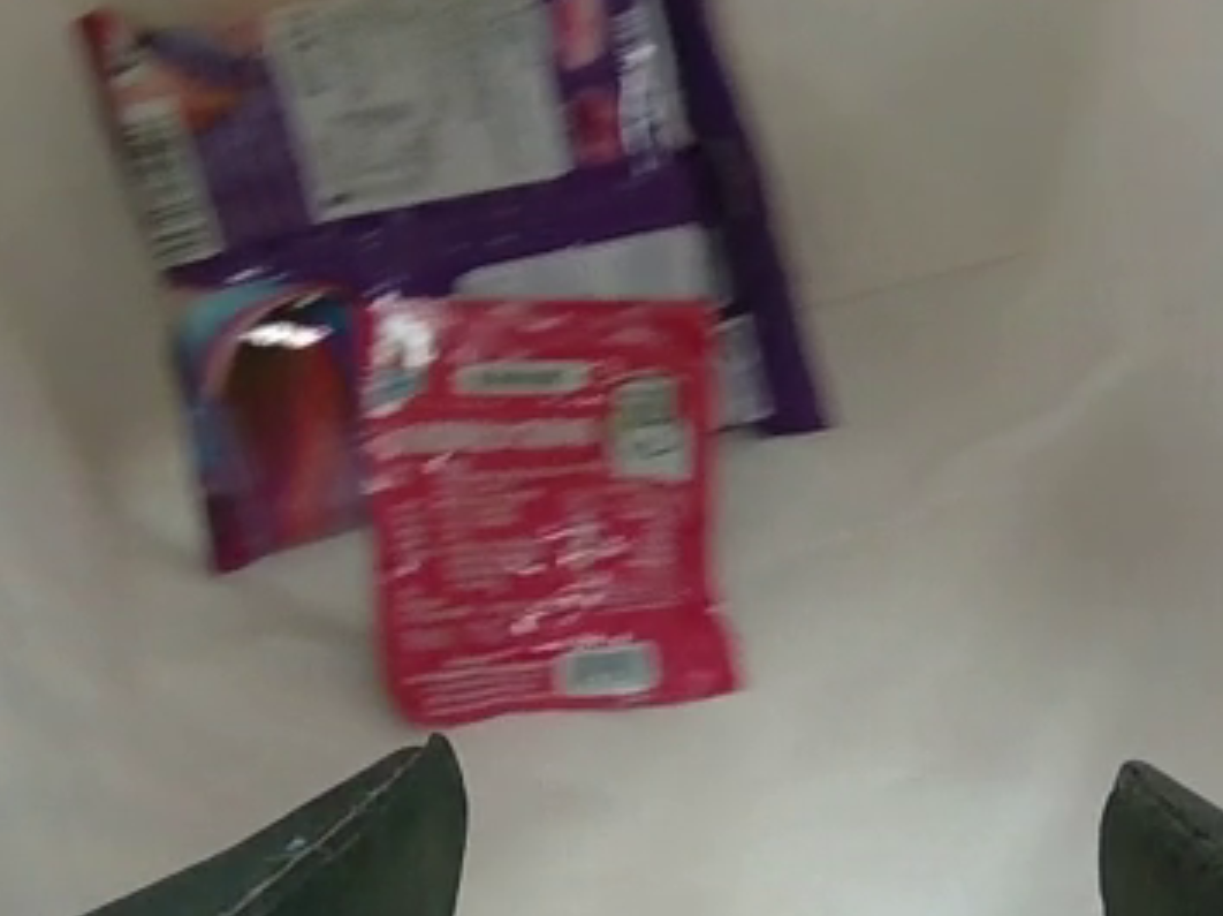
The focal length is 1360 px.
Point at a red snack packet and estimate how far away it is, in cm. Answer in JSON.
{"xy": [564, 464], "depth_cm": 32.7}
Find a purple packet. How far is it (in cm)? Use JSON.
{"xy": [575, 84], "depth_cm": 32.1}
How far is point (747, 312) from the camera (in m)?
0.340
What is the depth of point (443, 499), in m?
0.324
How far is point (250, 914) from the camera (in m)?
0.096
